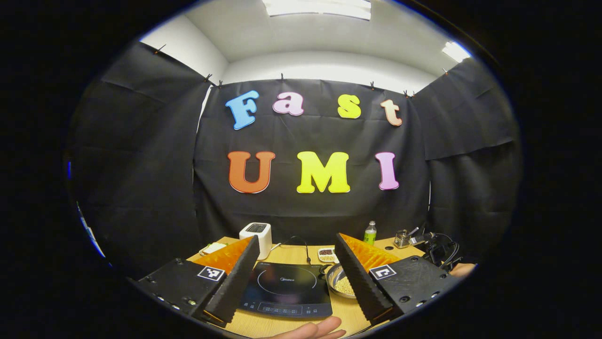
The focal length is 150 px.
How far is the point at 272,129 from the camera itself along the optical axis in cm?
94.9

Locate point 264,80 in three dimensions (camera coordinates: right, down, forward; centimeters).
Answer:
(-28.5, -83.3, 98.1)

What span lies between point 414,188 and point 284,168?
913 mm

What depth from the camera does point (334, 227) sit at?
0.868m

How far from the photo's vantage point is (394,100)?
960mm

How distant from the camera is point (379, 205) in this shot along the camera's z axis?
2.879 ft

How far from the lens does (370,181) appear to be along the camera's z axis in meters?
0.900

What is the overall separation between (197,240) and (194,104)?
3.560ft

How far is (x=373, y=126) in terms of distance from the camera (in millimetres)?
923

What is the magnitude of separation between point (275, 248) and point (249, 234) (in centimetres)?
24.5

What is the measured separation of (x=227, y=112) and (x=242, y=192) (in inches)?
27.00

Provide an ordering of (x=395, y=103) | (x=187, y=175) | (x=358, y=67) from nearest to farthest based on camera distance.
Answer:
(x=187, y=175), (x=395, y=103), (x=358, y=67)

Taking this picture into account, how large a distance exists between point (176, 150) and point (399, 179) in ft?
4.854

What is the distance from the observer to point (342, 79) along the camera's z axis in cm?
113.8

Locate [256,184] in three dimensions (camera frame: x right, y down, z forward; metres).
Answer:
(-0.271, 0.088, 0.909)

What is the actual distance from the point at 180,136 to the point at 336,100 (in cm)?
111.2

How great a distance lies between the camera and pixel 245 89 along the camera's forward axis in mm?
974

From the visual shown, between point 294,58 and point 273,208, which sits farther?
point 294,58

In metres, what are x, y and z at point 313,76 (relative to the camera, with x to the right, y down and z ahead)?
(0.137, -1.028, 1.149)

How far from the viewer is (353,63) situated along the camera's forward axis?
49.47 inches

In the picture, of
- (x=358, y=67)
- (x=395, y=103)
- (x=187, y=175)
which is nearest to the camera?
(x=187, y=175)

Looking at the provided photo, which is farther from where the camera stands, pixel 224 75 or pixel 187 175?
pixel 224 75

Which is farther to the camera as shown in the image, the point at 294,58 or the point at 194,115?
the point at 294,58
